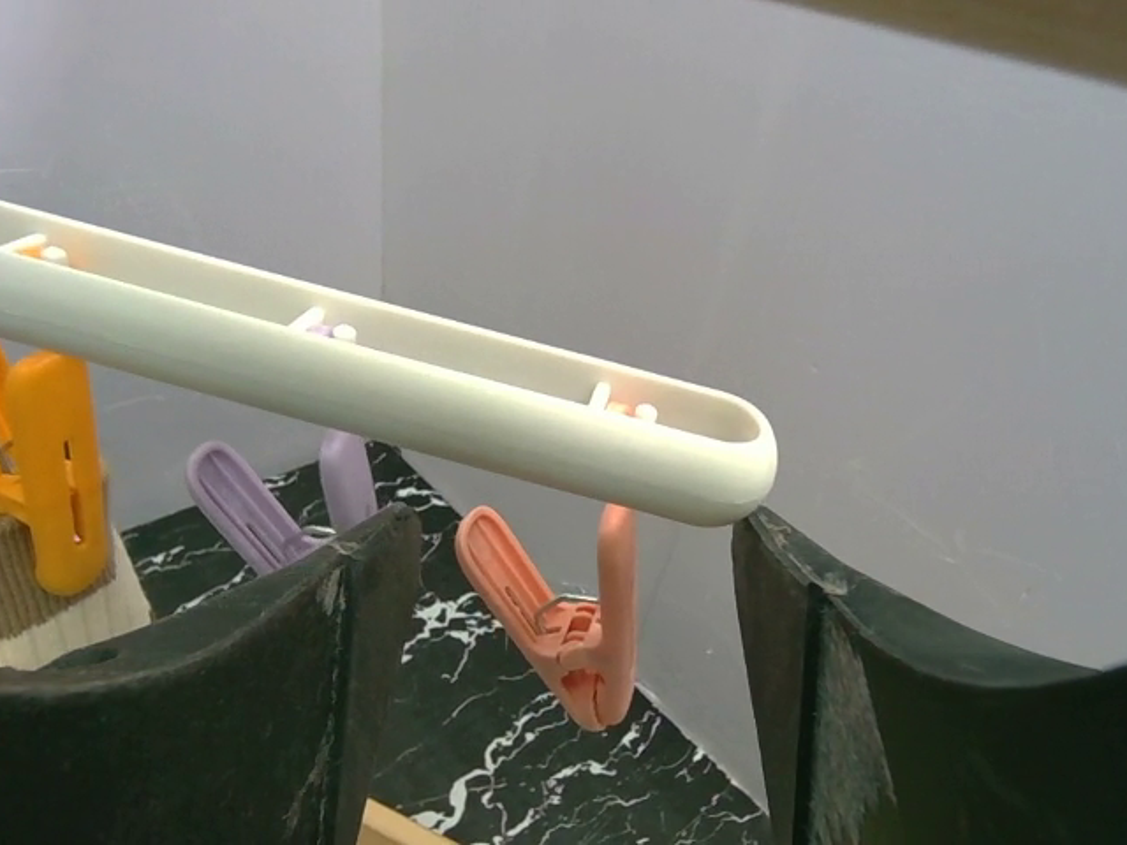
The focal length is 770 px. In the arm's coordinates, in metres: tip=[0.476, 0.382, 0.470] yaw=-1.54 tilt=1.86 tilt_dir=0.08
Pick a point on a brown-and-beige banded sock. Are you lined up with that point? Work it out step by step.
Brown-and-beige banded sock: pixel (2, 624)
Spot straight below the gripper: (572, 520)
Gap right in the picture ≈ -0.115 m
Gap up in the picture ≈ -0.002 m
Picture right, in the arm's axes = (cos(yaw), sin(yaw)) = (cos(-1.54), sin(-1.54)) = (0.031, -1.000)
Picture up, in the arm's axes = (-sin(yaw), cos(yaw)) = (1.000, 0.031)
Move = gap right × picture right + gap up × picture up = -0.115 × (0.031, -1.000) + (-0.002) × (1.000, 0.031) = (-0.006, 0.115) m
Target = tip + move = (0.476, 0.382) + (-0.006, 0.115) = (0.470, 0.497) m
Length of the move = √((-0.006)² + 0.115²) = 0.115 m
Lined up (within 0.02 m)? 0.115 ≥ 0.02, so no
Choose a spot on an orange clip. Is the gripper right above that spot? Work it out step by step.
Orange clip: pixel (11, 409)
Spot straight below the gripper: (572, 520)
Gap right in the picture ≈ -0.108 m
Gap up in the picture ≈ 0.007 m
Picture right, in the arm's axes = (cos(yaw), sin(yaw)) = (cos(-1.54), sin(-1.54)) = (0.031, -1.000)
Picture up, in the arm's axes = (-sin(yaw), cos(yaw)) = (1.000, 0.031)
Move = gap right × picture right + gap up × picture up = -0.108 × (0.031, -1.000) + 0.007 × (1.000, 0.031) = (0.004, 0.108) m
Target = tip + move = (0.476, 0.382) + (0.004, 0.108) = (0.480, 0.490) m
Length of the move = √(0.004² + 0.108²) = 0.108 m
Lined up (within 0.02 m)? 0.108 ≥ 0.02, so no
